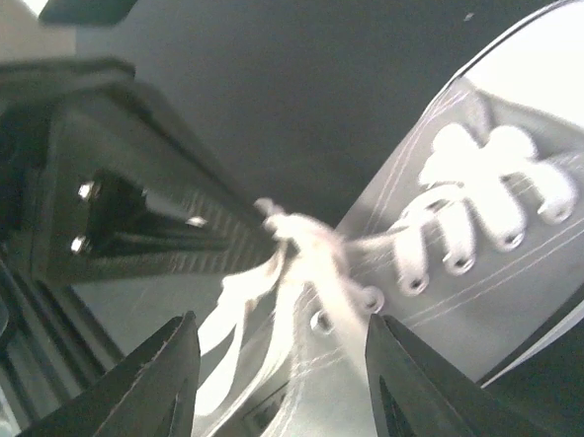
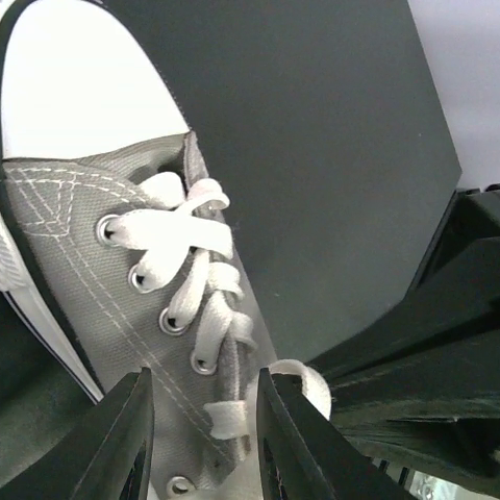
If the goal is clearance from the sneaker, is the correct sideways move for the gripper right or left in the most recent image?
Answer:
Right
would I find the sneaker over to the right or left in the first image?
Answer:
Right
